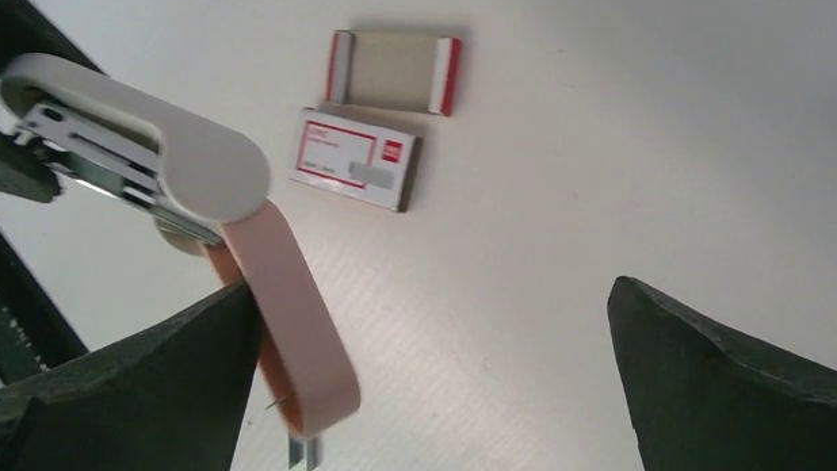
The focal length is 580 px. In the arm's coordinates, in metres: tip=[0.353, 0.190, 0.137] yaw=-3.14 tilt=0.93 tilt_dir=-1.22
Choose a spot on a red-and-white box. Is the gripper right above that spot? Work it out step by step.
Red-and-white box: at (392, 66)
Going straight down, the gripper lands at: (554, 249)
Gap right in the picture ≈ -0.083 m
Gap up in the picture ≈ 0.090 m
Picture right, in the arm's axes = (cos(yaw), sin(yaw)) = (cos(-3.14), sin(-3.14)) = (-1.000, -0.002)
Picture up, in the arm's axes = (-sin(yaw), cos(yaw)) = (0.002, -1.000)
Move = gap right · picture right + gap up · picture up = -0.083 · (-1.000, -0.002) + 0.090 · (0.002, -1.000) = (0.083, -0.090) m
Target = tip + move = (0.353, 0.190) + (0.083, -0.090) = (0.436, 0.100) m
Length of the move = √(0.083² + (-0.090)²) = 0.122 m
Lined up (within 0.02 m)? 0.122 ≥ 0.02, so no
